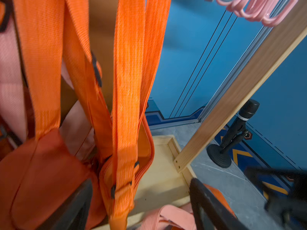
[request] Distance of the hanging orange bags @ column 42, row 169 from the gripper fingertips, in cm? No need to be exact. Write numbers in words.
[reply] twelve centimetres
